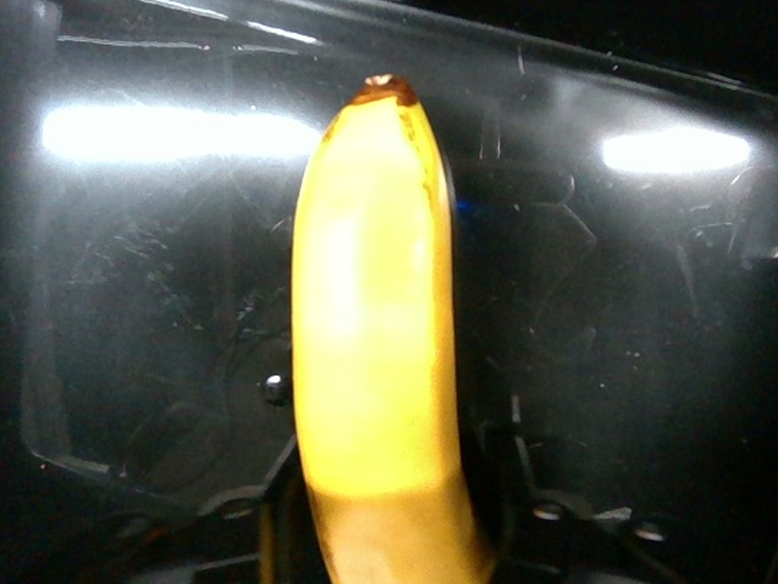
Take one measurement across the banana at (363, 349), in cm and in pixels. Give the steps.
Actual size ≈ 3.6 cm
Edge pixels: (292, 358), (454, 339)
Size in pixels = √((454 - 292)² + (358 - 339)²) = 163 px
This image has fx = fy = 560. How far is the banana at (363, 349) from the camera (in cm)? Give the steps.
Depth = focal length × actual size / size in pixels = 560 × 3.6 / 163 = 12.4 cm
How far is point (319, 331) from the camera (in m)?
0.115
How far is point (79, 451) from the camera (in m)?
0.166
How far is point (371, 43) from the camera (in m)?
0.142
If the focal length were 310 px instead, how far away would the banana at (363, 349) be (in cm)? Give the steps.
Depth = focal length × actual size / size in pixels = 310 × 3.6 / 163 = 6.8 cm
